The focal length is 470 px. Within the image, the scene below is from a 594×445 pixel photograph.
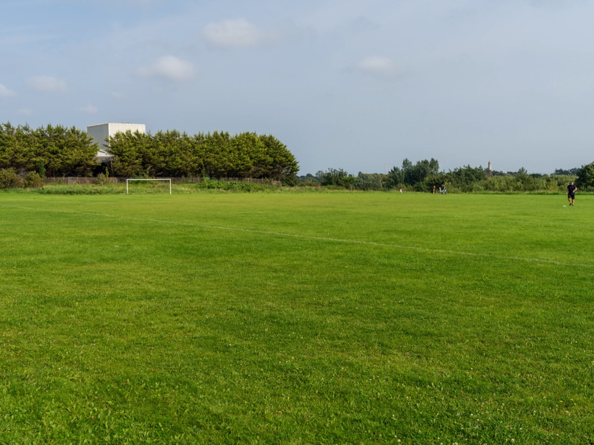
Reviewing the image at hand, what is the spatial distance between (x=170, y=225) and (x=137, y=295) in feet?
37.1

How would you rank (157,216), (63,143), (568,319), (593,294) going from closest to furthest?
(568,319) < (593,294) < (157,216) < (63,143)

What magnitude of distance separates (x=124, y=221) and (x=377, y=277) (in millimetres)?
13834

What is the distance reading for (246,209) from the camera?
90.1 feet

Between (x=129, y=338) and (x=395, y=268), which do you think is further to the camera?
(x=395, y=268)

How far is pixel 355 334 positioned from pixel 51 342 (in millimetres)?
3410

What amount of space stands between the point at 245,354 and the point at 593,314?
475 cm

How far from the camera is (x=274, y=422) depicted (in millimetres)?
3553

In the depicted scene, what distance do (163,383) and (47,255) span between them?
8206 millimetres

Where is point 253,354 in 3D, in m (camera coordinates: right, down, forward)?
(-0.45, 1.36, 4.84)

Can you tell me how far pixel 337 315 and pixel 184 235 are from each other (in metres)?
9.69

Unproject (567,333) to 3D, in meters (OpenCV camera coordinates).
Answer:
(3.16, 1.30, 5.63)

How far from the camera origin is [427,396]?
3989mm

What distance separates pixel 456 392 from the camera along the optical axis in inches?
160

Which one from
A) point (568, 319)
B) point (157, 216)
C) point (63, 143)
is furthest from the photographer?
point (63, 143)

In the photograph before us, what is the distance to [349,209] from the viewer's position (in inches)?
1137

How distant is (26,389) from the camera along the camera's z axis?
3.93 metres

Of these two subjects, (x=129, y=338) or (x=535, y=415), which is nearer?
(x=535, y=415)

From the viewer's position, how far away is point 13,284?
7.82 metres

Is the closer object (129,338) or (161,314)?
(129,338)

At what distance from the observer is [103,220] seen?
19951 mm

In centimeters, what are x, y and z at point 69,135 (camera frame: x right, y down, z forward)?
(-3658, -1399, 7457)

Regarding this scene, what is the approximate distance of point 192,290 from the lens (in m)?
7.65
